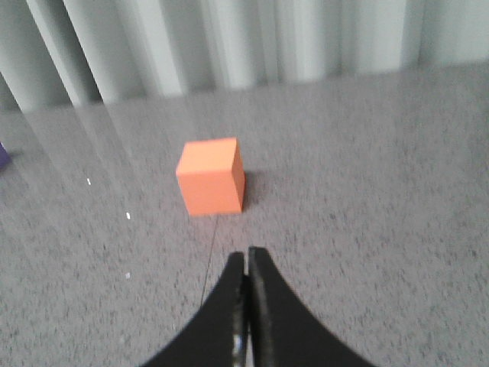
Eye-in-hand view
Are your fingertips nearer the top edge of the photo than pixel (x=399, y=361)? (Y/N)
Y

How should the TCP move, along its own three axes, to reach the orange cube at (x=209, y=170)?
left by 3.6 cm, down by 6.0 cm, forward by 26.6 cm

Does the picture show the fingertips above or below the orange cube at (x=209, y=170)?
below

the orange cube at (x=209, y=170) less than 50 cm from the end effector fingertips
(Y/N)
Y

